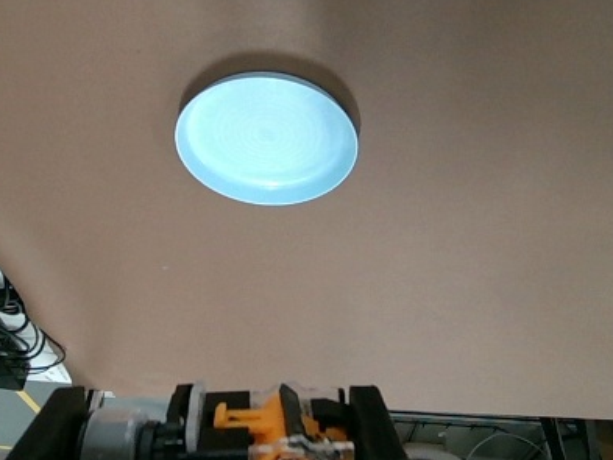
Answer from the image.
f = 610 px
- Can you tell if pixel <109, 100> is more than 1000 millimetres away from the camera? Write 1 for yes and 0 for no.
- 0
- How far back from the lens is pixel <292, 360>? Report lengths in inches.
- 42.6 inches from the camera.
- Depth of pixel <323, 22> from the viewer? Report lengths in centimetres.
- Its depth is about 51.8 centimetres.
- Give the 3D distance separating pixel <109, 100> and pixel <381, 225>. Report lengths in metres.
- That's roughly 0.355 metres.
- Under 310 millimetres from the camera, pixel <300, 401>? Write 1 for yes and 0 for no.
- 1
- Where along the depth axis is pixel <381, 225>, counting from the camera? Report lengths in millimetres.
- Looks like 755 millimetres.
